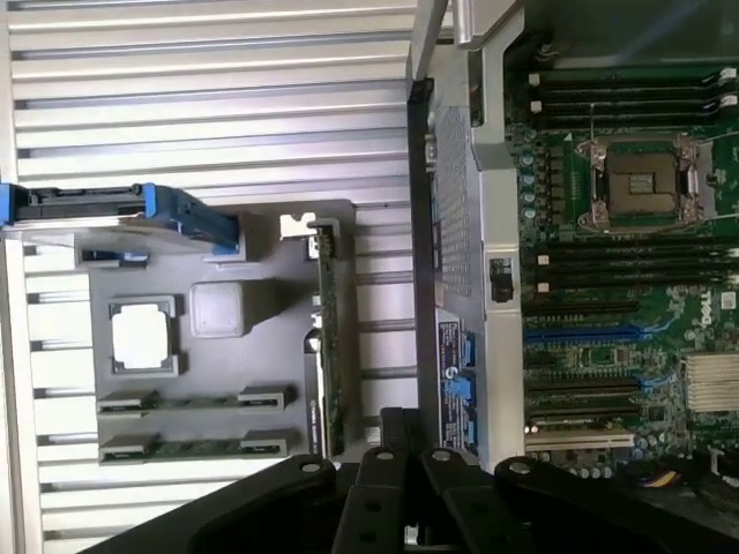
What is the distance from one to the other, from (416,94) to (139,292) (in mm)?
269

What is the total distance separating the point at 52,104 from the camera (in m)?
0.376

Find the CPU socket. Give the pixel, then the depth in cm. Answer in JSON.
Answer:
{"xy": [643, 186], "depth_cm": 35.3}

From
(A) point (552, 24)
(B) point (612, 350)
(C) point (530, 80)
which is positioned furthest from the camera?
(B) point (612, 350)

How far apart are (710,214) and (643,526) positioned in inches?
14.08

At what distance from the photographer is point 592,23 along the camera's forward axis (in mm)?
295

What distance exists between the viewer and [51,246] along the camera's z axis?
1.235ft

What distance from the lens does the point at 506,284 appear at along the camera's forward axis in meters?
0.205

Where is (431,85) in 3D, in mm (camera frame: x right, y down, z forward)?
(45, -140, 323)

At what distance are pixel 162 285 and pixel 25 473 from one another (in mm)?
199

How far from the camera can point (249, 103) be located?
1.234 feet

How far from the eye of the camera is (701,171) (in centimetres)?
35.1

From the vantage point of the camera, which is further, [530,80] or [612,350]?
[612,350]

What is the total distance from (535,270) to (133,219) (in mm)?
275

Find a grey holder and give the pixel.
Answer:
(233, 271)

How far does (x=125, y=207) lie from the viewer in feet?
0.719

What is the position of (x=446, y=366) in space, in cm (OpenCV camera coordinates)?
(6.1, 6.7, 35.9)

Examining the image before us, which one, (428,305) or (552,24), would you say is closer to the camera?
(552,24)

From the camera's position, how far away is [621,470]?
1.155ft
